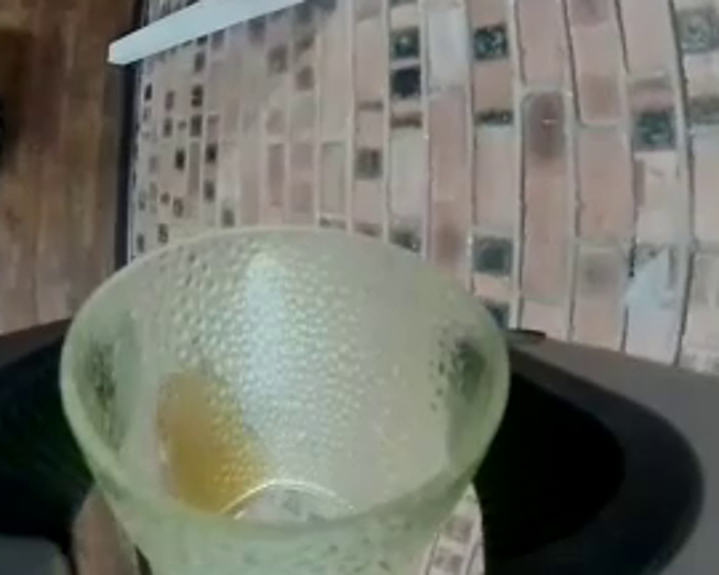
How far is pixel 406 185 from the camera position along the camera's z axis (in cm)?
54.1

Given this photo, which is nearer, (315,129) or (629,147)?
(629,147)

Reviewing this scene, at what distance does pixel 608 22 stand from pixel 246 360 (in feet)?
1.629

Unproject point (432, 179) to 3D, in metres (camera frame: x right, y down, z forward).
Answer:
(0.099, -0.136, 0.519)

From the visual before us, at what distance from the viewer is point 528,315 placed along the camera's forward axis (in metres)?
0.500

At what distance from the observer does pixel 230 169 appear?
2.385 feet

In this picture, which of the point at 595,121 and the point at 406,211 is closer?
the point at 595,121

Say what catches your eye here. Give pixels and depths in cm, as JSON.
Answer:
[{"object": "cup", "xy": [280, 389], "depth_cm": 12.6}]

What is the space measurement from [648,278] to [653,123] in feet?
0.537

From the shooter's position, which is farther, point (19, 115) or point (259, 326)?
point (19, 115)

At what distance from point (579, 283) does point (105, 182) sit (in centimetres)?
110.3

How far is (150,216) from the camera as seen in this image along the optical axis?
3.024 ft

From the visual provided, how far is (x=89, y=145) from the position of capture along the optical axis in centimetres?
88.4

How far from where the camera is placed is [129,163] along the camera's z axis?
37.53 inches

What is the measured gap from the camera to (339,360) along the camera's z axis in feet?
0.405

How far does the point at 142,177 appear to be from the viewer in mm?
922

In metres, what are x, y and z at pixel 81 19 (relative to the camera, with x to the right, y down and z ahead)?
(-0.747, -0.663, 0.737)

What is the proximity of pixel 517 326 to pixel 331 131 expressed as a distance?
37.6cm
